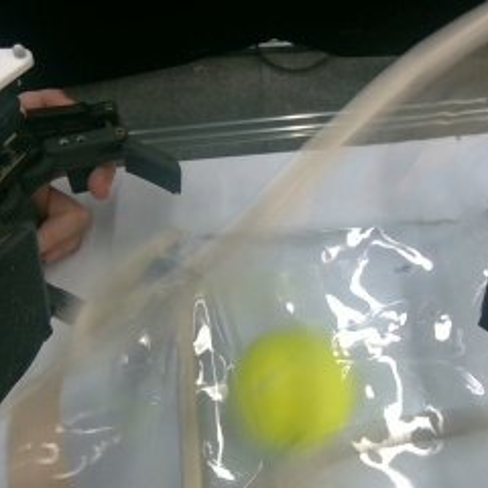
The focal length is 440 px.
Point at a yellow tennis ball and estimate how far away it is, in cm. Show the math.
Position in the image: (291, 387)
Opposite edges: (262, 335), (317, 445)
Apparent size = √((317 − 262)² + (445 − 335)²) = 123 px
Actual size ≈ 7.4 cm
Depth = focal length × actual size / apparent size = 440 × 7.4 / 123 = 26.5 cm
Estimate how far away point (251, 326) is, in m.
0.305
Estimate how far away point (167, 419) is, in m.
0.279
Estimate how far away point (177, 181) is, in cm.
27.4
